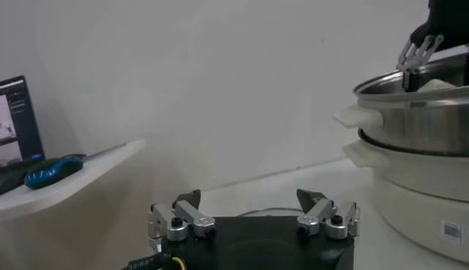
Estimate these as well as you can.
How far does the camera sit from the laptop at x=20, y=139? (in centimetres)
64.8
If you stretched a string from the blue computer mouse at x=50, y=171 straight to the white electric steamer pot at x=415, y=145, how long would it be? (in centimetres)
53.5
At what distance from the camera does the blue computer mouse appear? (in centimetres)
39.8
